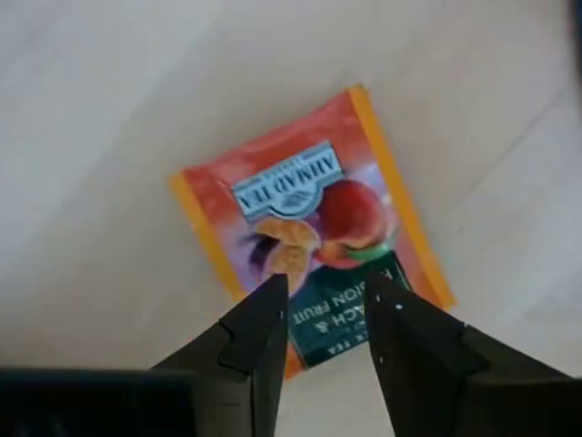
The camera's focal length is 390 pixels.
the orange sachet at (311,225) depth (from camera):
4.9 inches
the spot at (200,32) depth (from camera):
4.5 inches
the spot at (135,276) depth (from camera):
4.9 inches
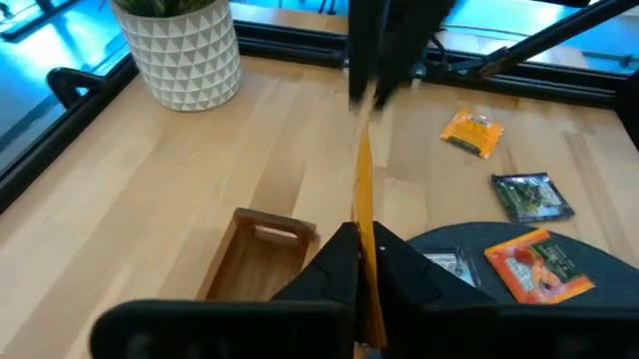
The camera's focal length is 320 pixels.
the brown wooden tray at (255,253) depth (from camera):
11.9 inches
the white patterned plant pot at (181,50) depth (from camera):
14.5 inches
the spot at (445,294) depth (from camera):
2.4 inches
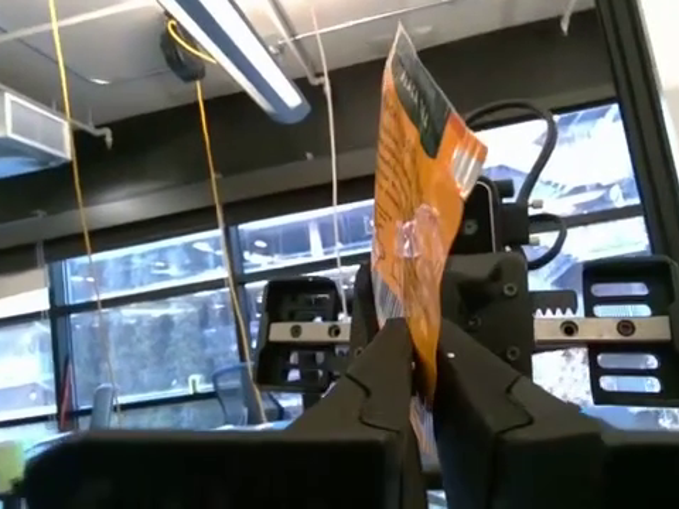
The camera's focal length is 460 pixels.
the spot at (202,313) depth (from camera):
145.6 inches
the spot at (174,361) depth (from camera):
146.5 inches
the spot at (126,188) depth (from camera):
148.9 inches
